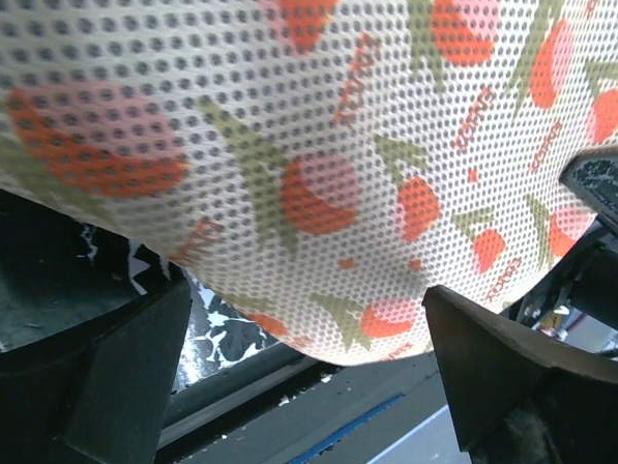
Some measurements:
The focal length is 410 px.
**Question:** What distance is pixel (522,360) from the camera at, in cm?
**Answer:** 8.1cm

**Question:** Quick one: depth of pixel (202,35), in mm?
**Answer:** 89mm

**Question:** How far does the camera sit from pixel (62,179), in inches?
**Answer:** 3.6in

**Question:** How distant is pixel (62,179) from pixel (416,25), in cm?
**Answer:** 9.7cm

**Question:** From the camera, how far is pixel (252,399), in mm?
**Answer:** 207mm

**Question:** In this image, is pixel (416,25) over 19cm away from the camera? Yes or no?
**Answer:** no

